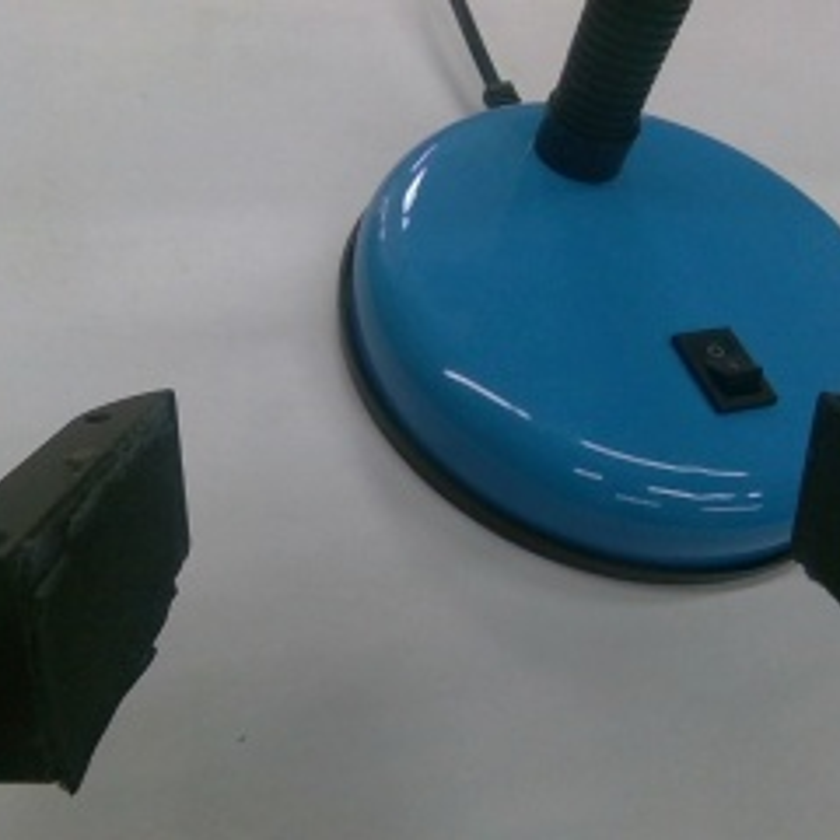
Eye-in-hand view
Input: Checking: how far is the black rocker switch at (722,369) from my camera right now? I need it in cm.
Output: 16.1 cm
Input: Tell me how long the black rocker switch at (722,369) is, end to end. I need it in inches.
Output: 0.8 in
